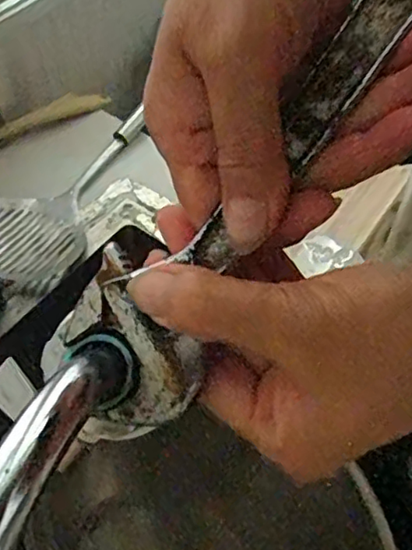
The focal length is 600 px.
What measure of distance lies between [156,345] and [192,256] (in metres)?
0.033

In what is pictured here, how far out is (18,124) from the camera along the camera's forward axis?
0.642 m

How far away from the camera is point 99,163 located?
0.625m

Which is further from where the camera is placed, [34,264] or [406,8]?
[34,264]

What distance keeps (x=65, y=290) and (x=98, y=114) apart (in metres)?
0.239

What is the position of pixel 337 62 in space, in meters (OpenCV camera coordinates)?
(0.044, -0.072, 0.202)

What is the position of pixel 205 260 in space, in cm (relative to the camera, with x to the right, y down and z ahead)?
(0.0, -0.5, 20.8)

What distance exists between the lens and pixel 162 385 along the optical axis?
204mm

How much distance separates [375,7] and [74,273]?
403mm

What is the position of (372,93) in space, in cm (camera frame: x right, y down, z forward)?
(5.5, -6.1, 20.0)

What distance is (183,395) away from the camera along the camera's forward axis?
202 mm

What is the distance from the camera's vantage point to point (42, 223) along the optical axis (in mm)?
578

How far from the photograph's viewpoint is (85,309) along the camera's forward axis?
21.3 centimetres

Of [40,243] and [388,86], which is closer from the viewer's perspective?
[388,86]

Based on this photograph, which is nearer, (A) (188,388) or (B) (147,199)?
(A) (188,388)

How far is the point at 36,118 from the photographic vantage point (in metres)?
0.654

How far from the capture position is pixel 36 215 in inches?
22.93

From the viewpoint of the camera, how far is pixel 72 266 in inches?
21.69

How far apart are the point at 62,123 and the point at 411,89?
0.533 m

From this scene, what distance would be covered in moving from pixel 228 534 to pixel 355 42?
0.470 meters

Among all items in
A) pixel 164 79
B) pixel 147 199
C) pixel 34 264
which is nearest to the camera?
pixel 164 79

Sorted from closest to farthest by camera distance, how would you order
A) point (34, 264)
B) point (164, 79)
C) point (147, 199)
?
point (164, 79), point (34, 264), point (147, 199)

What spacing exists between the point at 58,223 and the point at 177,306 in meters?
0.414
